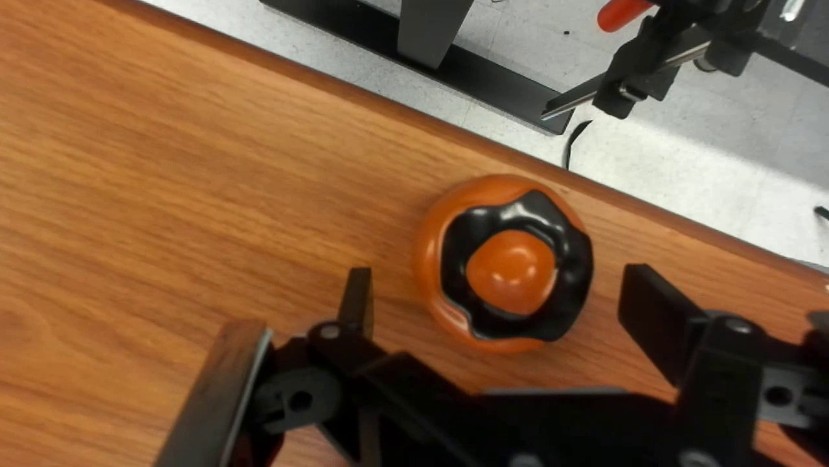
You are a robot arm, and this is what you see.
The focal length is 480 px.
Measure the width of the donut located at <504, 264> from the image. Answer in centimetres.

6.7 centimetres

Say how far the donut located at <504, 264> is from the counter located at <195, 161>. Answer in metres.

0.124 metres

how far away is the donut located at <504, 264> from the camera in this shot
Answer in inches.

6.7 inches

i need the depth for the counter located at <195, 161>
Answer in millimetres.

184 millimetres

